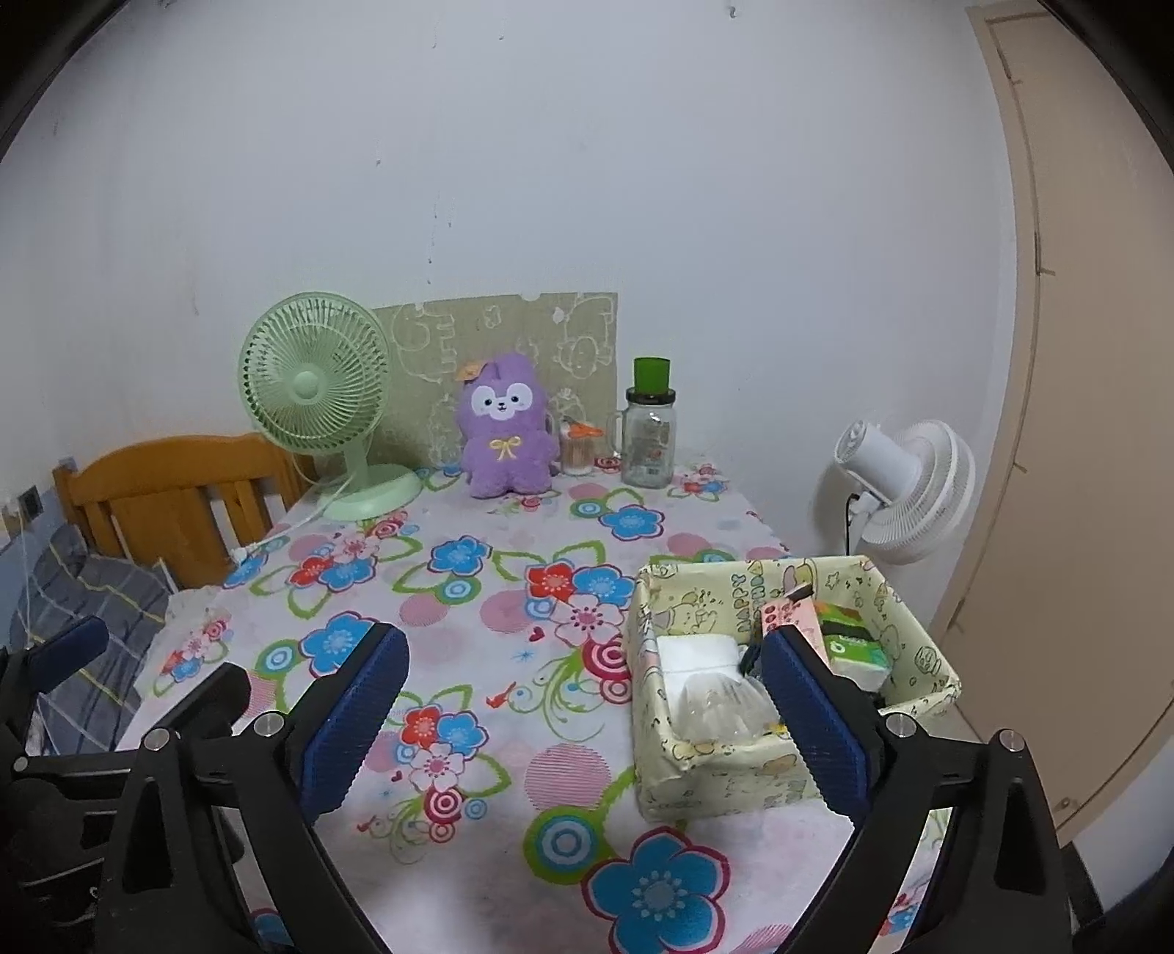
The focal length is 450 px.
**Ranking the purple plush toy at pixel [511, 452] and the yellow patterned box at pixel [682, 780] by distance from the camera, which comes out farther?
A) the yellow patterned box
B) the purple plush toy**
B

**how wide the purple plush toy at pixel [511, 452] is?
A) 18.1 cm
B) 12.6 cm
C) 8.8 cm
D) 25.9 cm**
B

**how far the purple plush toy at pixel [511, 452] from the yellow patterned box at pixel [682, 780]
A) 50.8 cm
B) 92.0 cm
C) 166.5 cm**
A

